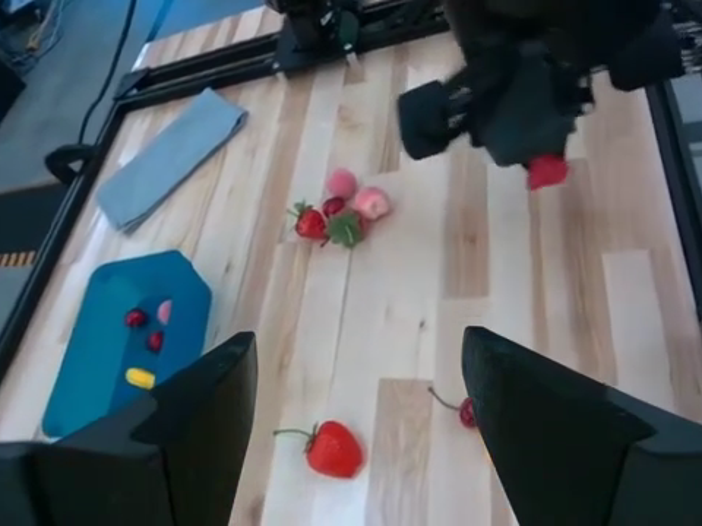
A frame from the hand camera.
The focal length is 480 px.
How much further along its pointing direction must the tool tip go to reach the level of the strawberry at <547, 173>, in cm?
22.9 centimeters
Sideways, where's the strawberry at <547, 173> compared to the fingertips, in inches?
Right: 5.9 inches
